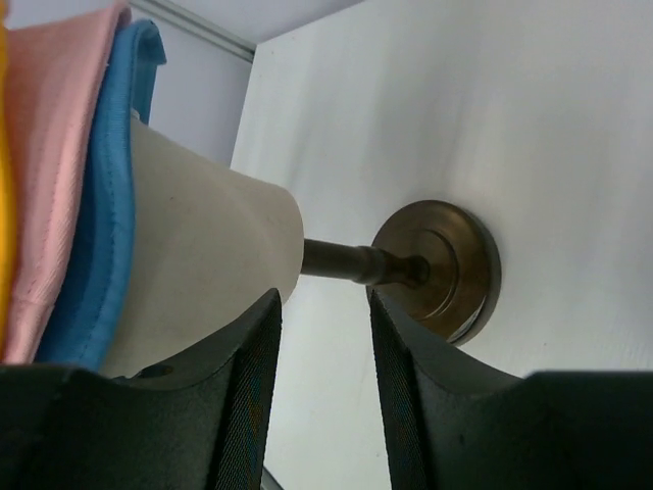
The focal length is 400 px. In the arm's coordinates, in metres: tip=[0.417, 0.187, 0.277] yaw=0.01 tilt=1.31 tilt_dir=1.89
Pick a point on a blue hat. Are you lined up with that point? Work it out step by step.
Blue hat: pixel (80, 331)
Where the gripper would land if lowered vertically: (573, 326)
Gap right in the picture ≈ -0.041 m
Gap up in the picture ≈ -0.016 m
Picture right, in the arm's axes = (cos(yaw), sin(yaw)) = (cos(0.01), sin(0.01)) = (1.000, 0.010)
Picture up, in the arm's axes = (-sin(yaw), cos(yaw)) = (-0.010, 1.000)
Move = gap right · picture right + gap up · picture up = -0.041 · (1.000, 0.010) + (-0.016) · (-0.010, 1.000) = (-0.041, -0.016) m
Target = tip + move = (0.417, 0.187) + (-0.041, -0.016) = (0.376, 0.171) m
Distance to move = √((-0.041)² + (-0.016)²) = 0.044 m
Lined up (within 0.02 m)? 0.044 ≥ 0.02, so no
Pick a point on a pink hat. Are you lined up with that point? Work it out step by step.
Pink hat: pixel (57, 58)
Where the gripper would land if lowered vertically: (573, 326)
Gap right in the picture ≈ -0.026 m
Gap up in the picture ≈ 0.069 m
Picture right, in the arm's axes = (cos(yaw), sin(yaw)) = (cos(0.01), sin(0.01)) = (1.000, 0.010)
Picture up, in the arm's axes = (-sin(yaw), cos(yaw)) = (-0.010, 1.000)
Move = gap right · picture right + gap up · picture up = -0.026 · (1.000, 0.010) + 0.069 · (-0.010, 1.000) = (-0.027, 0.069) m
Target = tip + move = (0.417, 0.187) + (-0.027, 0.069) = (0.390, 0.256) m
Distance to move = √((-0.027)² + 0.069²) = 0.074 m
Lined up (within 0.02 m)? 0.074 ≥ 0.02, so no
